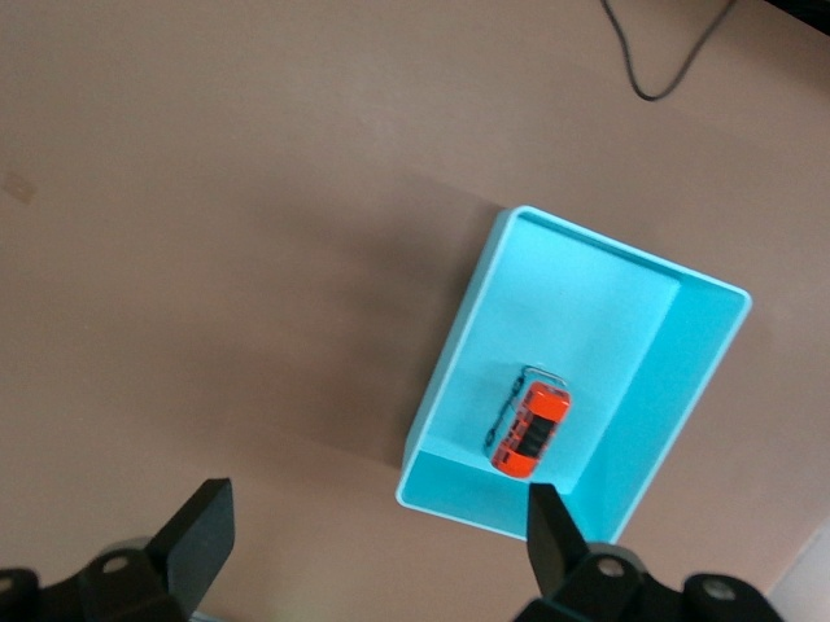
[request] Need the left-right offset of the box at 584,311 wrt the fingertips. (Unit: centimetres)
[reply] Right by 20.0 centimetres
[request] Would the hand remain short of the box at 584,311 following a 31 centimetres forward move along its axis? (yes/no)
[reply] Yes
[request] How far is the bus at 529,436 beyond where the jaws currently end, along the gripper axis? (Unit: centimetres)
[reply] About 36.3 centimetres
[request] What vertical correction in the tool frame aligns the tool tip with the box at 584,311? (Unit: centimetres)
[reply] Up by 1.5 centimetres
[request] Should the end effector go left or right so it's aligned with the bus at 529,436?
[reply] Right
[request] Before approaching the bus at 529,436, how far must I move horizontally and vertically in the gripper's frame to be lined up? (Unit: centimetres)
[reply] Right by 13.4 centimetres, down by 11.6 centimetres
